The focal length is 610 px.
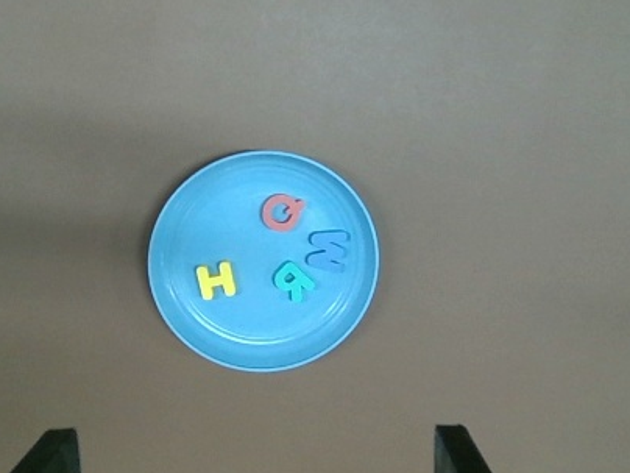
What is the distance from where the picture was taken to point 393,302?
56.7 cm

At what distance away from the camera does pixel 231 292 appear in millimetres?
534

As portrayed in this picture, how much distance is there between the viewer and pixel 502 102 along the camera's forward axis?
53.4 cm

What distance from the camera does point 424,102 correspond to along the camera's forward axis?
20.65 inches

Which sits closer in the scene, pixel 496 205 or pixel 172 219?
pixel 172 219

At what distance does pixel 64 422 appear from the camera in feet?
1.82

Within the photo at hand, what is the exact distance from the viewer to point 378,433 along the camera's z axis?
60.0 centimetres

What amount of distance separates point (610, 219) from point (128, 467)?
1.686 ft

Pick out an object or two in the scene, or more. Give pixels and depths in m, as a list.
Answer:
- blue plate (215, 220): 0.521 m

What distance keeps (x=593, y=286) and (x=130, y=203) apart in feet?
1.45

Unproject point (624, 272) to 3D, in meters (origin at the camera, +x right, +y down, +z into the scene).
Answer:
(0.299, 0.034, 0.590)

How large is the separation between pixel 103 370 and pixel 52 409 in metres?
0.06

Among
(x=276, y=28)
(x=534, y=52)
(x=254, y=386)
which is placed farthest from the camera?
(x=254, y=386)

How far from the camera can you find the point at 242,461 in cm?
58.9

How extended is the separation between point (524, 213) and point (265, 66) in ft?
0.89

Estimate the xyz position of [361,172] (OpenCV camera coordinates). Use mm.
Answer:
(40, -57, 533)

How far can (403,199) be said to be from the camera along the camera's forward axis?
1.784ft

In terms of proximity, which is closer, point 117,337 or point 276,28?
point 276,28
